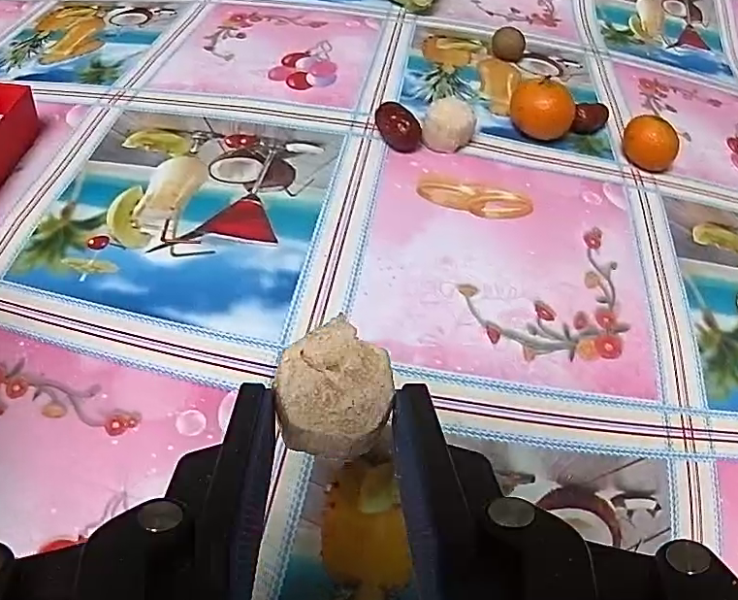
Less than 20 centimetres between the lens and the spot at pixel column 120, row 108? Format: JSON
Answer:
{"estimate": false}
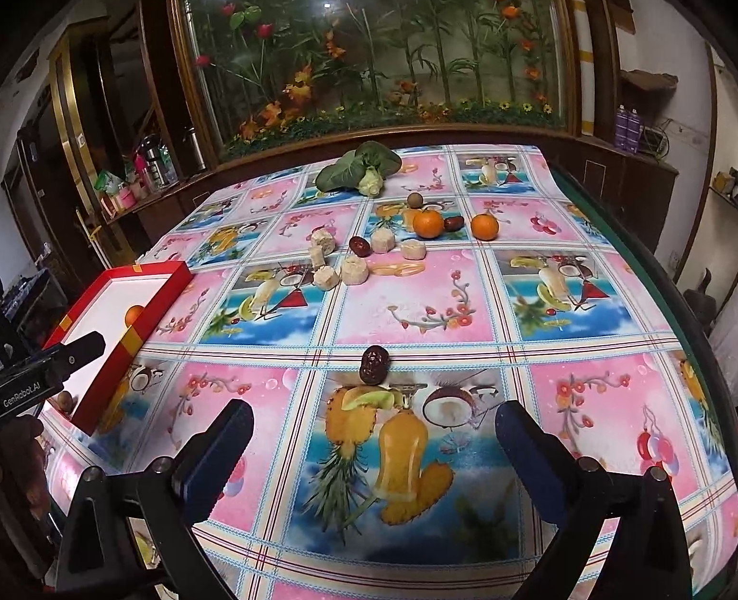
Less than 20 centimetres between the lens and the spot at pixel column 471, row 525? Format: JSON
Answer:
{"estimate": true}
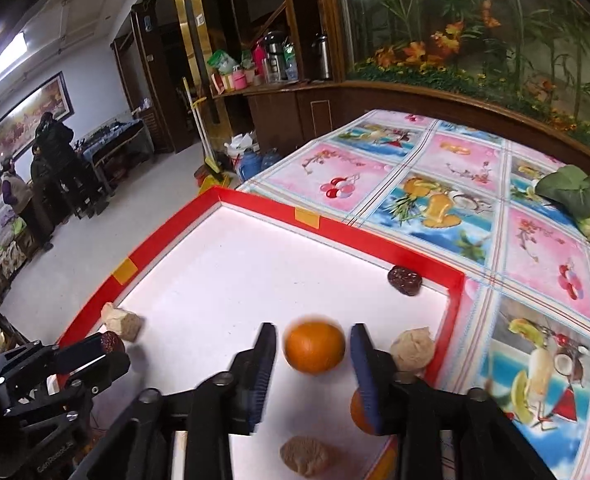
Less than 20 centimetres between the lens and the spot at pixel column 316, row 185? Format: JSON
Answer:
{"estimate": false}
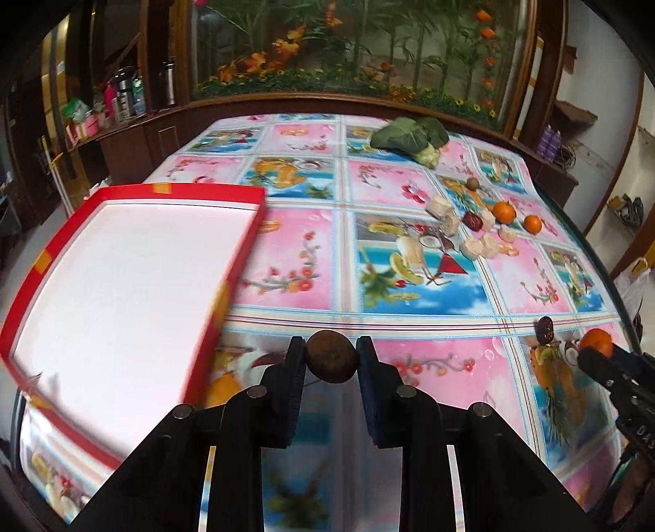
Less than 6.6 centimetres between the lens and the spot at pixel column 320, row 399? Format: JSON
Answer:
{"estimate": false}
